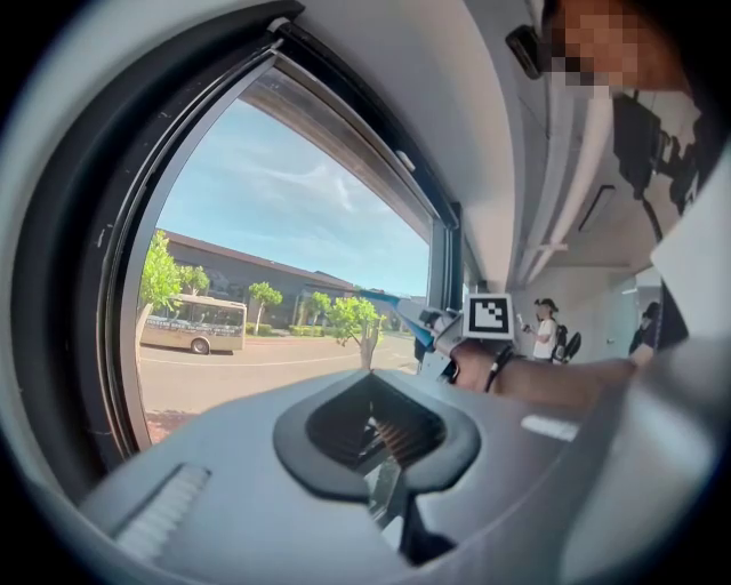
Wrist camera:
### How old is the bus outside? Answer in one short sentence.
I can't tell the bus's age from this photo.

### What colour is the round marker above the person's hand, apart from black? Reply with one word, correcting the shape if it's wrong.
Square

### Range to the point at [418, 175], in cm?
Maybe 41 cm.

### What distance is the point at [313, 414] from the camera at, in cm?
It's about 6 cm away.

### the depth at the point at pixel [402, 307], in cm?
I'd say 29 cm.

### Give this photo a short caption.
Gripper beside a window overlooking a street

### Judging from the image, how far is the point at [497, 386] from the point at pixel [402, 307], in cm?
About 18 cm apart.

